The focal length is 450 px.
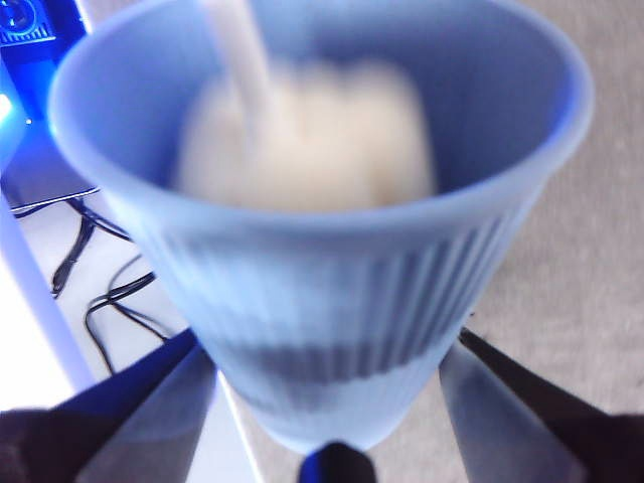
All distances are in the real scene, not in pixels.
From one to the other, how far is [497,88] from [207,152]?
0.207ft

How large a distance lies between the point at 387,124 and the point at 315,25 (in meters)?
0.027

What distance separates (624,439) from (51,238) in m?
1.098

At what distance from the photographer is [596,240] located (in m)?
0.235

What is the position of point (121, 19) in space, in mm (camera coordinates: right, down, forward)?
(-38, -40, 83)

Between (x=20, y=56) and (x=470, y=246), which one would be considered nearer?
(x=470, y=246)

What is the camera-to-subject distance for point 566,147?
6.4 cm

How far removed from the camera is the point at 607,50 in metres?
0.189

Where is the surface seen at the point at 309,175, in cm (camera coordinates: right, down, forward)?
(-0.5, -1.6, 11.2)

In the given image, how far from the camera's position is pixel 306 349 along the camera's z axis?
7.8cm

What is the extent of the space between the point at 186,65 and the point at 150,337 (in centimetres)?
113.6

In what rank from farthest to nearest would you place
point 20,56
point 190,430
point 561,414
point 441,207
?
point 20,56, point 190,430, point 561,414, point 441,207

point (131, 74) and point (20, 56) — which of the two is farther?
point (20, 56)

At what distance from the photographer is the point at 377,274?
0.062 meters

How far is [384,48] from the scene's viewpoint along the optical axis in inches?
3.99

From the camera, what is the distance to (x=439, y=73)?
98 mm

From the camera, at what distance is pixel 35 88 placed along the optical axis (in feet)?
2.397

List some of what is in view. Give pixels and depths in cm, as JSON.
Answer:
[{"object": "cup", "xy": [332, 262], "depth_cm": 5.9}]
